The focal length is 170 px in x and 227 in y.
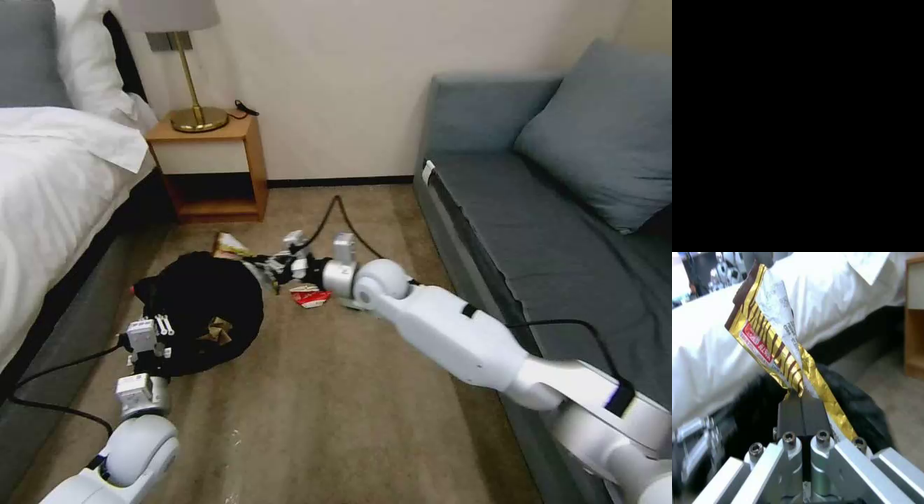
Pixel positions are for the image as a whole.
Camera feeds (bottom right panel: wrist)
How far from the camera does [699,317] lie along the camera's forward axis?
524mm

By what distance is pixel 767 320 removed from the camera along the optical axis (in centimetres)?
14.5

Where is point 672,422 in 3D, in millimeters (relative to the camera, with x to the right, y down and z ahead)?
(-394, 106, 510)

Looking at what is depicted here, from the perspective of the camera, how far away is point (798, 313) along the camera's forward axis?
63.9 cm

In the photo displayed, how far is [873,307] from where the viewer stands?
78.1 cm

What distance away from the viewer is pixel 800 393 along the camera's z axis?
0.464ft

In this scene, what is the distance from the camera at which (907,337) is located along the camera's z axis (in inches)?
34.91

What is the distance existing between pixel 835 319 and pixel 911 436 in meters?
0.44

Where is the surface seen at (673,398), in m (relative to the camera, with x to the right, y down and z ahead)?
(-0.381, 0.047, 0.501)

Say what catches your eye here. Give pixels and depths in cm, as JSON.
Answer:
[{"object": "half-hidden snack wrapper", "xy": [771, 343], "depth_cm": 14.4}]

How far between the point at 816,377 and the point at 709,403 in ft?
1.73

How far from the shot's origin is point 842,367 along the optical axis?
0.90 metres

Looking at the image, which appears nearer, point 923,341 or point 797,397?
point 797,397

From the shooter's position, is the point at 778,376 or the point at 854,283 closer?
the point at 778,376

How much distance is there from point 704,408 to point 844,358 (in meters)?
0.66

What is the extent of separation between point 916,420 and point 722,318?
797mm

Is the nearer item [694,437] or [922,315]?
[694,437]

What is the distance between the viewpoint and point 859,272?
666 mm
